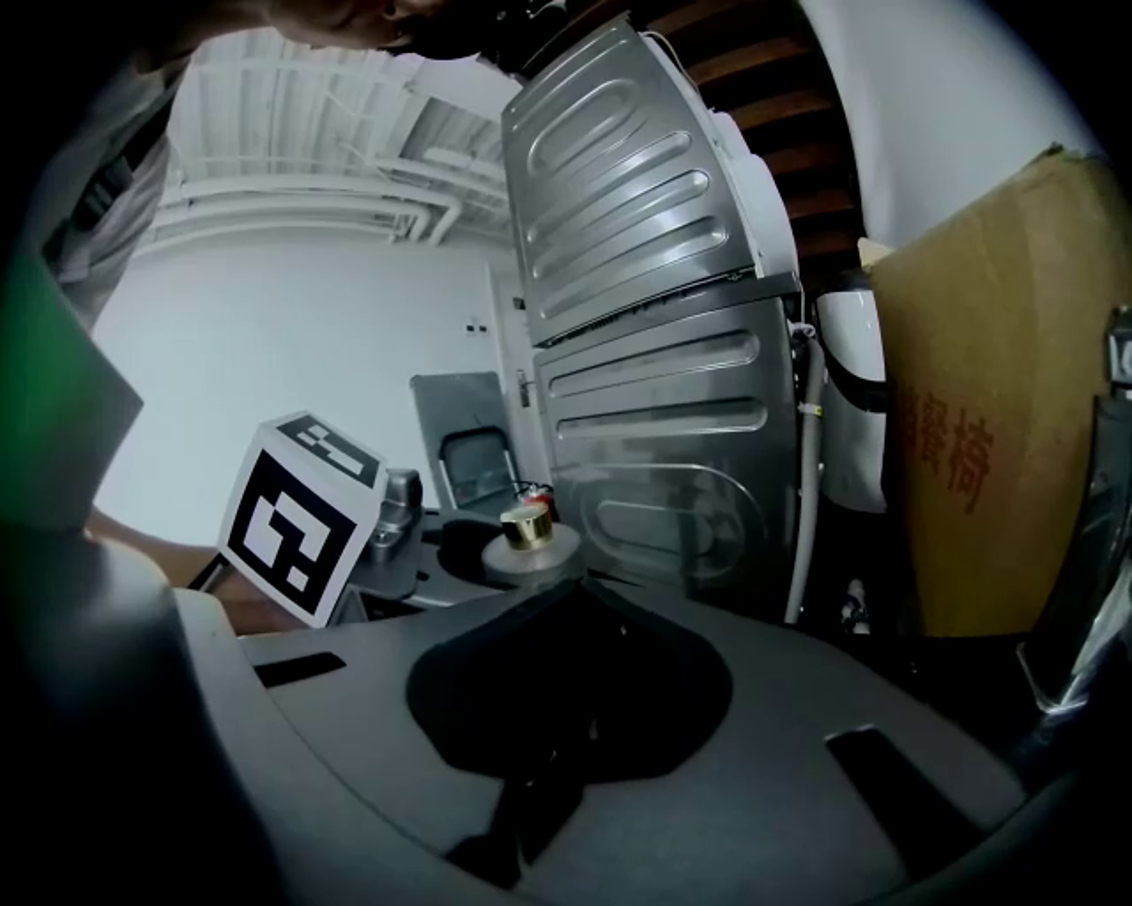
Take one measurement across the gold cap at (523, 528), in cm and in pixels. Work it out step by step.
Real span ~ 2.7 cm
Opposite edges: (504, 533), (550, 522)
Span in pixels = sqrt((550 - 504)**2 + (533 - 522)**2) = 47 px
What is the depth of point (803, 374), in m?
0.296
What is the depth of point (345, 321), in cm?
128.5
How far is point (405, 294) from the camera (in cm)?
155.9
